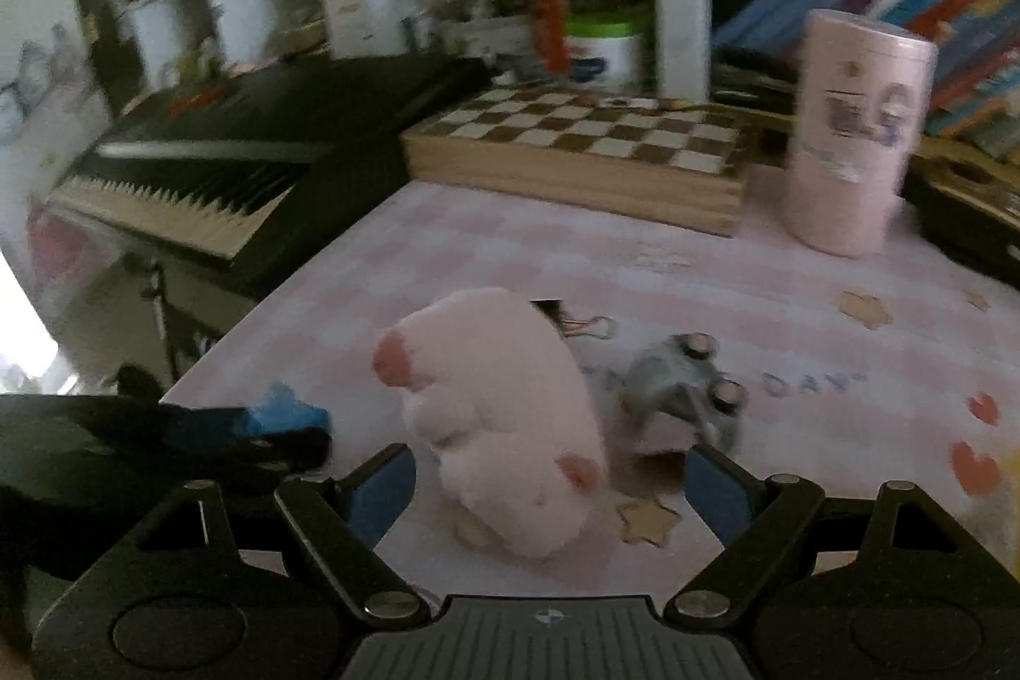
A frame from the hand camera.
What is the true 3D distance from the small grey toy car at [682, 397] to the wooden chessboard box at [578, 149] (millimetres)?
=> Approx. 230 mm.
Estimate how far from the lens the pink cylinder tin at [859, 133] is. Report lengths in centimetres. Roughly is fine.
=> Approx. 27 cm.
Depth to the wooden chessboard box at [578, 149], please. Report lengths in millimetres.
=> Approx. 374 mm.
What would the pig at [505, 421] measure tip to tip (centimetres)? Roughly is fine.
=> Approx. 10 cm.
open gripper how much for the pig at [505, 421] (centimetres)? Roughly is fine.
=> Approx. 6 cm.
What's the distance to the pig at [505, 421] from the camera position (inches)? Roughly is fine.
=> Approx. 7 in.
